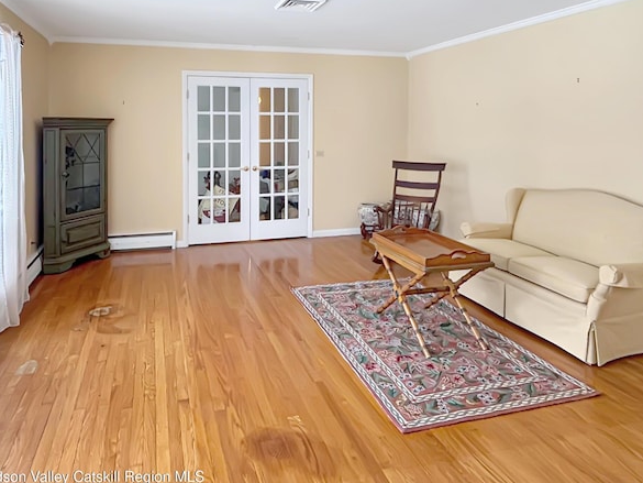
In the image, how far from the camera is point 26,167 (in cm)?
511

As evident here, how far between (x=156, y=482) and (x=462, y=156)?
507 centimetres

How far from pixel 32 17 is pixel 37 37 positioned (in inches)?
19.3

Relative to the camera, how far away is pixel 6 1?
172 inches

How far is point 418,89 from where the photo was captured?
7.26 metres

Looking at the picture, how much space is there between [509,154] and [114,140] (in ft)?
14.3

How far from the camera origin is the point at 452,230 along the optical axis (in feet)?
22.1

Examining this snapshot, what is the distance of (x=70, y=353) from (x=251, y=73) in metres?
4.30

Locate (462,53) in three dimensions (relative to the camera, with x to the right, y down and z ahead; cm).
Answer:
(157, -210, 622)

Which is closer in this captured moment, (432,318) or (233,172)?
(432,318)

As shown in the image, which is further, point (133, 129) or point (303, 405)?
point (133, 129)

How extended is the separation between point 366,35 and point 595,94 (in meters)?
2.56

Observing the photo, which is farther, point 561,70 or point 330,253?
point 330,253

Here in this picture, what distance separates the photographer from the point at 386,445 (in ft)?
8.56

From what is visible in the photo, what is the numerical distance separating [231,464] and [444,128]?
5235 millimetres

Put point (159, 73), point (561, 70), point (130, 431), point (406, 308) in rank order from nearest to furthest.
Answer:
point (130, 431) < point (406, 308) < point (561, 70) < point (159, 73)

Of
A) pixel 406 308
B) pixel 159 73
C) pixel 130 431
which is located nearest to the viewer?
pixel 130 431

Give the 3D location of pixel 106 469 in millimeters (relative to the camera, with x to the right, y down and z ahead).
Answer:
(-917, 968, 2394)

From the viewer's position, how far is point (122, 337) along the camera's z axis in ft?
12.8

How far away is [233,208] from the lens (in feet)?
23.1

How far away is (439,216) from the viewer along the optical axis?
6878mm

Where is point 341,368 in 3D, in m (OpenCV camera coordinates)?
(0.12, 0.78, 3.44)

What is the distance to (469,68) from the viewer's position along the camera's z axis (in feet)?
20.0
